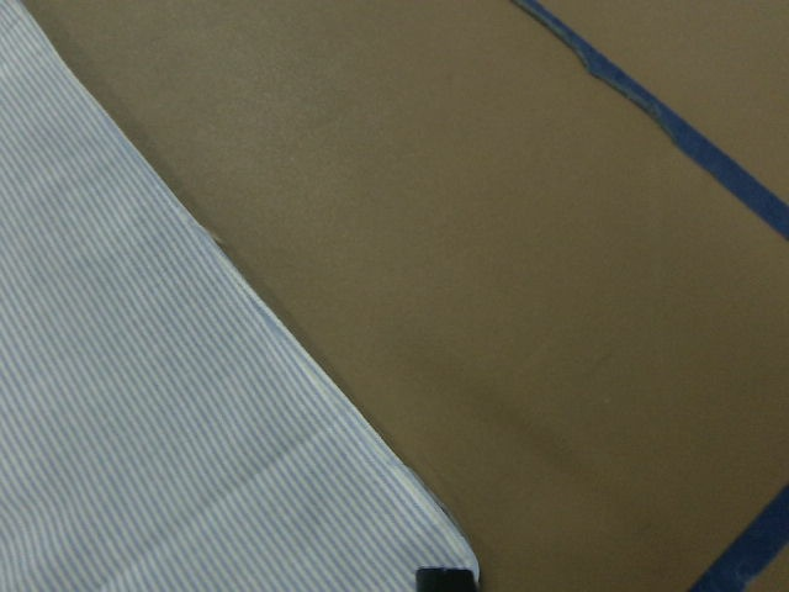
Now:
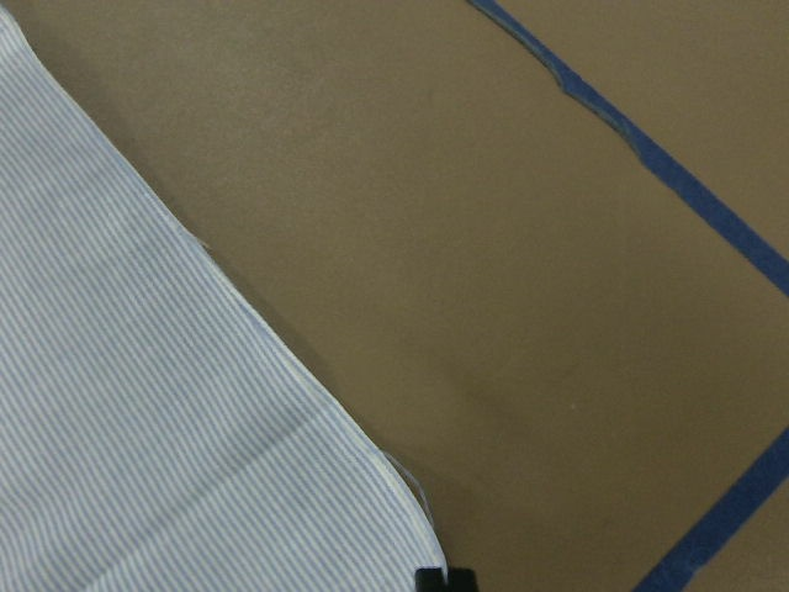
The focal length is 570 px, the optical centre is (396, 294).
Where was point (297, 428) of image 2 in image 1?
[313, 436]
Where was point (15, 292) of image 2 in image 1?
[18, 287]
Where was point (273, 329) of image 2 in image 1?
[285, 326]
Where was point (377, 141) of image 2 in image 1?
[398, 127]
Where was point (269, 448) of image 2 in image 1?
[281, 456]
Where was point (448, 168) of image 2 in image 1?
[473, 154]
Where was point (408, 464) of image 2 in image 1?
[431, 472]
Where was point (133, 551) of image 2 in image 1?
[131, 566]
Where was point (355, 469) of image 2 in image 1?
[373, 477]
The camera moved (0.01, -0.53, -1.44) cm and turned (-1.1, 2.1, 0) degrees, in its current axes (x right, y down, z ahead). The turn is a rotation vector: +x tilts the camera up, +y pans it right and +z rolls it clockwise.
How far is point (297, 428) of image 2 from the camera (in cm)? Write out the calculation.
In image 1: (313, 436)
Lens distortion: small
With the camera's turn undone = (313, 436) rotated by (1.1, -2.1, 0) degrees = (292, 425)
Shift in x = 292 − 297 = -5 px, too small to triangulate
Depth ≈ 18.9 cm
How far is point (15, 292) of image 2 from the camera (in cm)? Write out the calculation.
In image 1: (18, 287)
Lens distortion: small
With the camera's turn undone = (18, 287) rotated by (1.1, -2.1, 0) degrees = (-13, 276)
Shift in x = -13 − 15 = -28 px
Pixels from centre = -13 − 396 = -409 px
Depth = (focal length × move right − pixels from centre × move ahead) ÷ shift = (570 × 0.01 − (-409) × (-1.44)) ÷ (-28) = (5.7 − 588.96) ÷ (-28) = -583.26 ÷ (-28) = 20.8 cm
